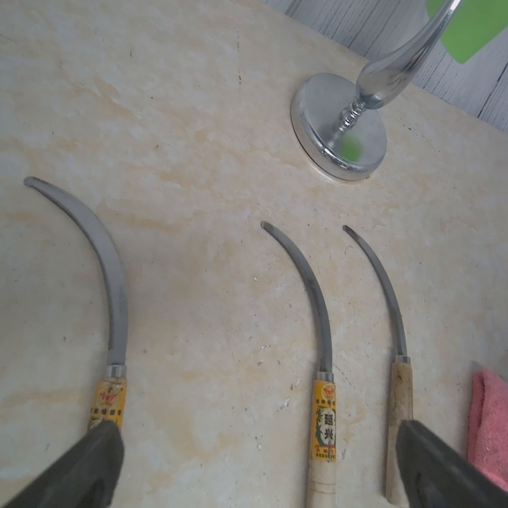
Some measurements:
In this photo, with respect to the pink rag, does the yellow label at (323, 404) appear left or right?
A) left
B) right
A
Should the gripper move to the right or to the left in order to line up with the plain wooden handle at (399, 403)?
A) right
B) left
A
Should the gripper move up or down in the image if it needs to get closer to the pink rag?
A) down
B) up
A
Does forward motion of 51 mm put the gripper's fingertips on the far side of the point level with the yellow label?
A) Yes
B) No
B
